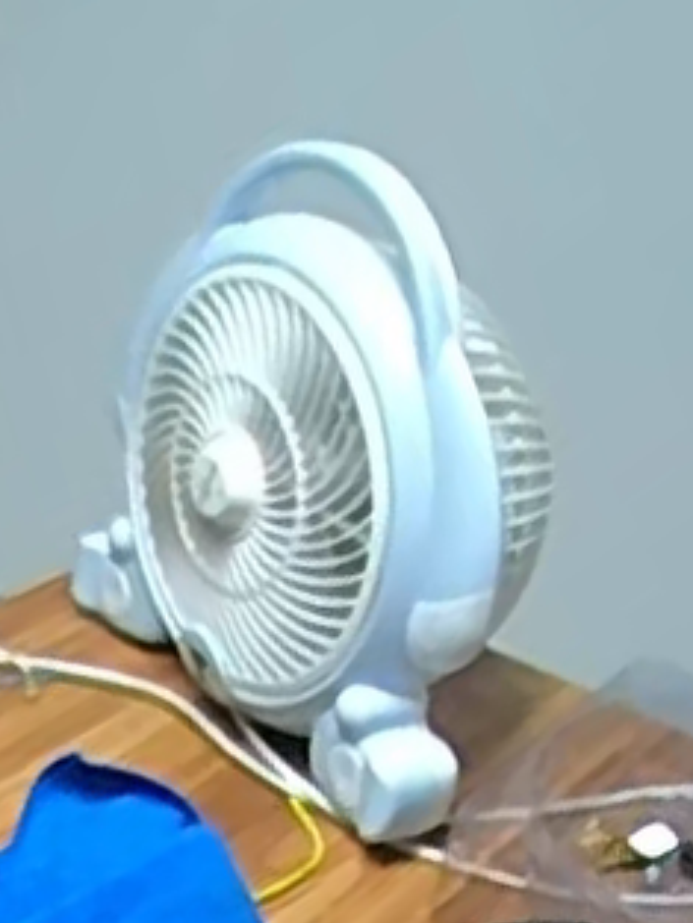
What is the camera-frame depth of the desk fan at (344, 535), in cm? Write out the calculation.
Opposite edges: (398, 168), (214, 701)
True size parallel to the image plane ≈ 25.8 cm
Size in pixels = sqrt((398 - 214)^2 + (701 - 168)^2) = 564 px
Focal length ≈ 1760 px
Depth = focal length * true size / size in pixels = 1760 * 25.8 / 564 = 80.5 cm
